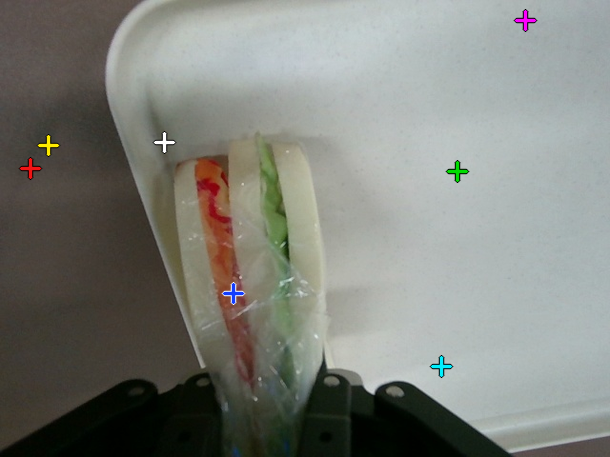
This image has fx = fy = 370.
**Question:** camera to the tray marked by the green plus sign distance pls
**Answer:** about 16.8cm

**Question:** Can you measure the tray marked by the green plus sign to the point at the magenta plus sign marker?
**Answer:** about 6.3cm

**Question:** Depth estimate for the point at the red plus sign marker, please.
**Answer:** about 15.4cm

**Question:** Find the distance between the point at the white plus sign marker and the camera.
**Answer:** about 15.0cm

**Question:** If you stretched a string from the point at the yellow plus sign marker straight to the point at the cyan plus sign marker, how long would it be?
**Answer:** about 22.6cm

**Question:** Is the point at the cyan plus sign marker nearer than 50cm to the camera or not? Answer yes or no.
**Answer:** yes

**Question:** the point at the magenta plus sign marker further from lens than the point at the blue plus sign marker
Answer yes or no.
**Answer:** yes

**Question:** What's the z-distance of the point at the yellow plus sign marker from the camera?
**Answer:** about 15.1cm

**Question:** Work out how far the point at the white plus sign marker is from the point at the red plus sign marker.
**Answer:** about 5.9cm

